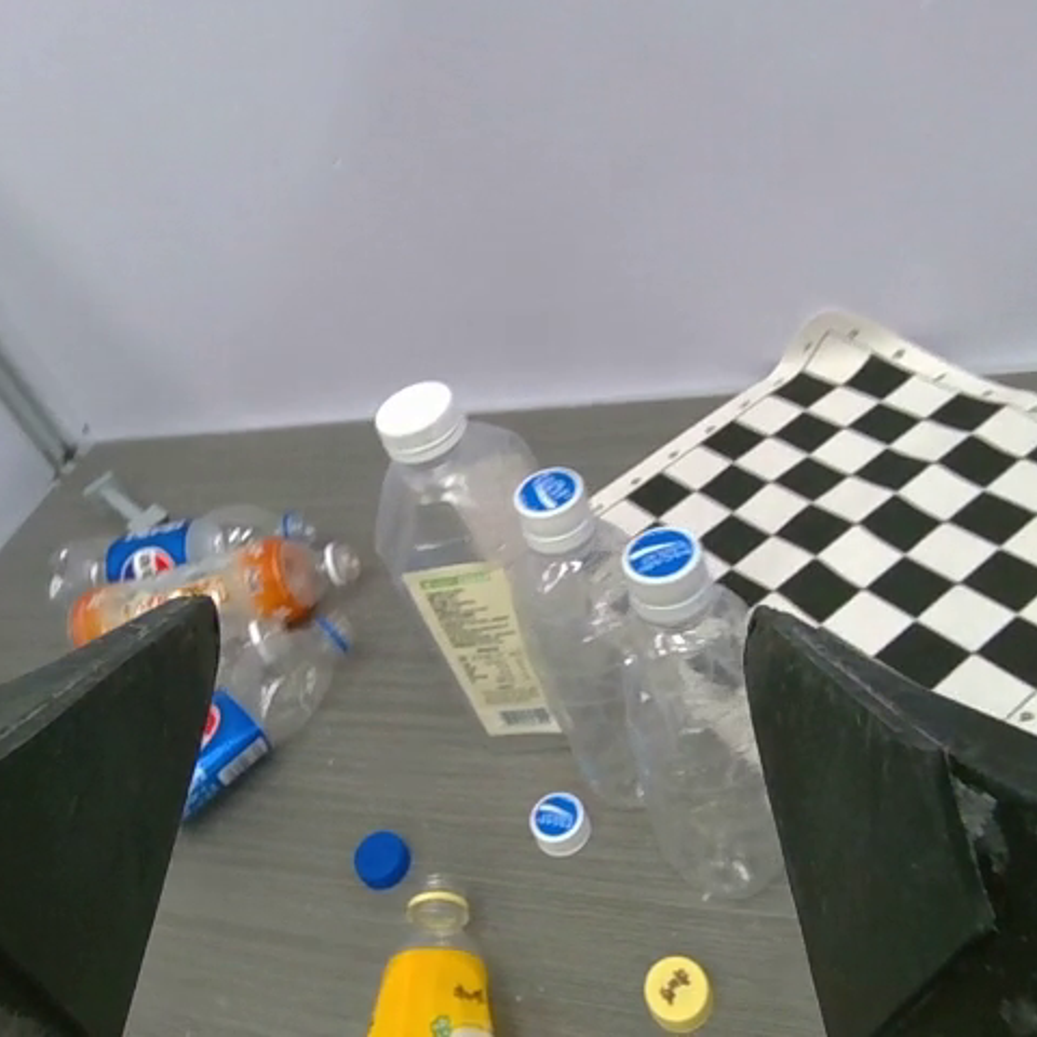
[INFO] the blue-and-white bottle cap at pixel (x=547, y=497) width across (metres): 0.03
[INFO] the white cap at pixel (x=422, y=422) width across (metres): 0.04
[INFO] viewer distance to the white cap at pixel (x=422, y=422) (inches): 17
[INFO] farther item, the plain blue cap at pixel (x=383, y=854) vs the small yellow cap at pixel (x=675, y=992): plain blue cap
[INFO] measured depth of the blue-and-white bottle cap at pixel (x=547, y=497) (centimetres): 38
